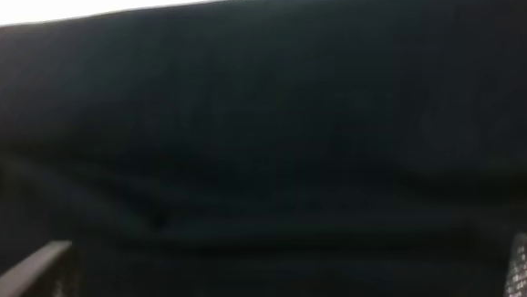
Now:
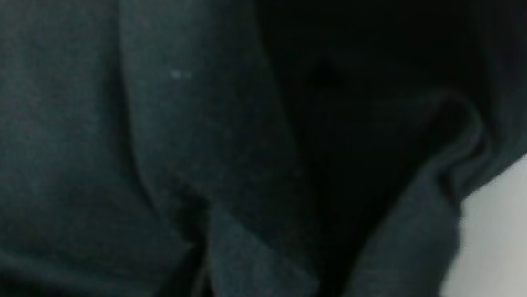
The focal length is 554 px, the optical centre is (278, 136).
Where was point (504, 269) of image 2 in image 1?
out of view
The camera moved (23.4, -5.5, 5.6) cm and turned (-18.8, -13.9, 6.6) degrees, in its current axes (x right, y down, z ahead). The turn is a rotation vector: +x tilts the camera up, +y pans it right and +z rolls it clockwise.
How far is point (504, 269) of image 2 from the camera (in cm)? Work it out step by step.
Same point in image 1: out of view, so can't triangulate
Estimated depth ≈ 11.2 cm
